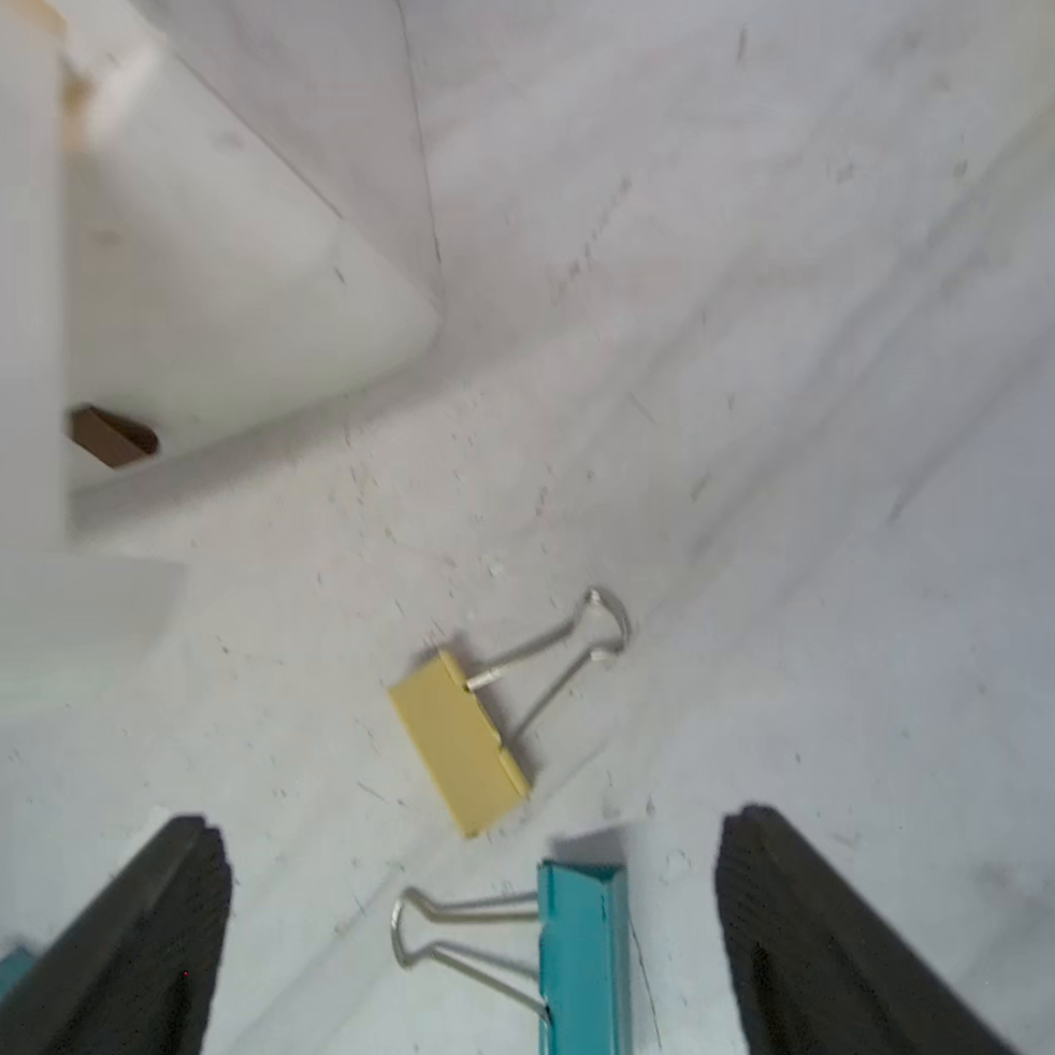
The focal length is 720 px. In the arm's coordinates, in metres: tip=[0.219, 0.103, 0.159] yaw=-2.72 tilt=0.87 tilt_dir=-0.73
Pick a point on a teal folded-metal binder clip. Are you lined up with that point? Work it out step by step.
Teal folded-metal binder clip: at (579, 1005)
Where the gripper would land if lowered vertically: (672, 759)
Gap right in the picture ~ -0.028 m
Gap up in the picture ~ -0.060 m
Picture right, in the arm's axes = (cos(yaw), sin(yaw)) = (cos(-2.72), sin(-2.72)) = (-0.912, -0.409)
Picture up, in the arm's axes = (-sin(yaw), cos(yaw)) = (0.409, -0.912)
Move = gap right * picture right + gap up * picture up = -0.028 * (-0.912, -0.409) + (-0.060) * (0.409, -0.912) = (0.001, 0.066) m
New position = tip + move = (0.219, 0.103) + (0.001, 0.066) = (0.220, 0.169) m
Length of the move = sqrt(0.001**2 + 0.066**2) = 0.066 m
Lined up (within 0.02 m)? 0.066 >= 0.02, so no
